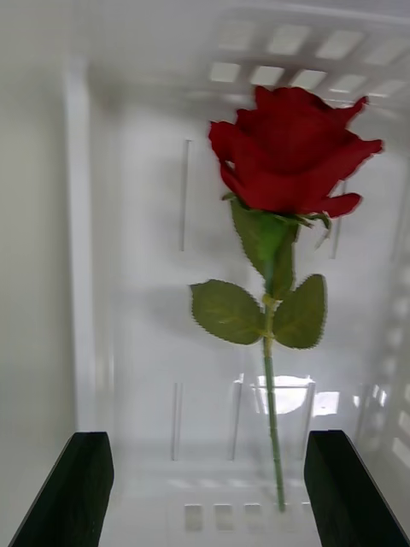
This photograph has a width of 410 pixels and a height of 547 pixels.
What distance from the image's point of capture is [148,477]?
281 mm

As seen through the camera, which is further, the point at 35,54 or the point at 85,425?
the point at 85,425

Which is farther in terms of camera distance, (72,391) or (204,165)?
(72,391)

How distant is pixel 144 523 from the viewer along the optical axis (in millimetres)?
266

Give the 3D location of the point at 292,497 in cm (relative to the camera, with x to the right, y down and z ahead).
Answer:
(8.0, 19.4, 28.9)

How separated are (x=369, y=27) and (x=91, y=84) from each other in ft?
0.461

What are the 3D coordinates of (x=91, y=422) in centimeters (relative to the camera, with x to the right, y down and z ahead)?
(-7.7, 10.4, 23.5)

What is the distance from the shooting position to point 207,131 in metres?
0.220

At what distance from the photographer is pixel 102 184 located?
0.732ft

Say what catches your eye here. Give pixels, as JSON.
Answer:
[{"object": "red flower", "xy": [286, 163]}]

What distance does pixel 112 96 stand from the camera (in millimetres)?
211

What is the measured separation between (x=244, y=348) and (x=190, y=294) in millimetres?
60

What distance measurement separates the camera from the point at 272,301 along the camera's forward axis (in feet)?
0.665

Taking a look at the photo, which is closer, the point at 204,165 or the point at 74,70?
the point at 74,70

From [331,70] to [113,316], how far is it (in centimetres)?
20.4

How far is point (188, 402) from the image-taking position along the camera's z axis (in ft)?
0.872

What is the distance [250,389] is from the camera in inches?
10.46

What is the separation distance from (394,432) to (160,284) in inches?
9.03
